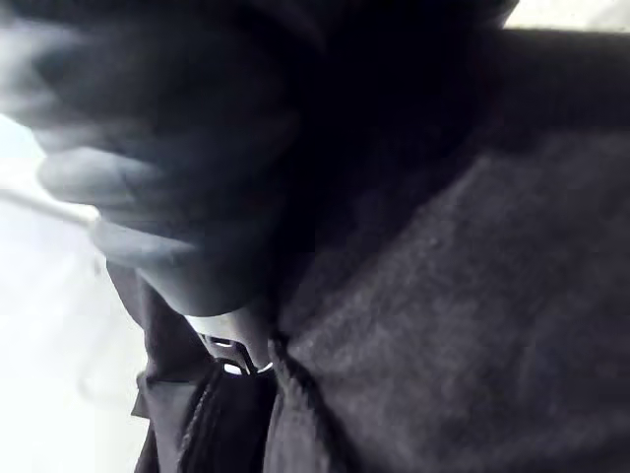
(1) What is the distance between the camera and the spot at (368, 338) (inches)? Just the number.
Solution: 2.3
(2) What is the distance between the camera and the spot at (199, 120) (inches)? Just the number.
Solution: 1.9
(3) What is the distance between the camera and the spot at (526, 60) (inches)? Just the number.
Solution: 2.1
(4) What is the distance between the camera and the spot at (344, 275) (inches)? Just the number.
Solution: 2.5
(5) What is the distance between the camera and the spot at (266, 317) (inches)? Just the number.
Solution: 3.1
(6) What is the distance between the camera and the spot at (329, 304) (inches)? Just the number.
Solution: 2.5
